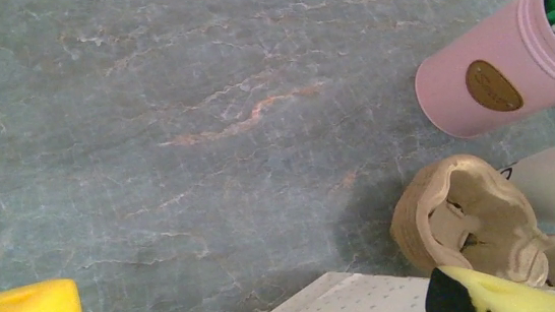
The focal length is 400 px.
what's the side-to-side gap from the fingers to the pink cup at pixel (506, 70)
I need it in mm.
219 millimetres to the right.

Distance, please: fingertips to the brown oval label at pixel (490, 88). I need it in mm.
359 millimetres.

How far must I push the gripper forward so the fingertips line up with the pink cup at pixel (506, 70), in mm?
268 millimetres.

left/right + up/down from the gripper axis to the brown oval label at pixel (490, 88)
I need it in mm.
217 millimetres to the right, 44 millimetres down.

